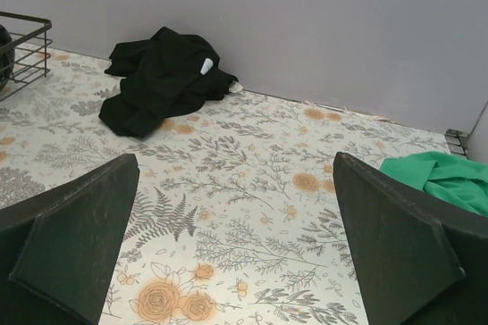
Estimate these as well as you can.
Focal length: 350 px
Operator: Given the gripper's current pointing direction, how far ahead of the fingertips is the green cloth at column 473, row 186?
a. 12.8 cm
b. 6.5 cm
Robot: a.
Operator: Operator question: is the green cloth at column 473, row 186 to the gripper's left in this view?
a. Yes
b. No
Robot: b.
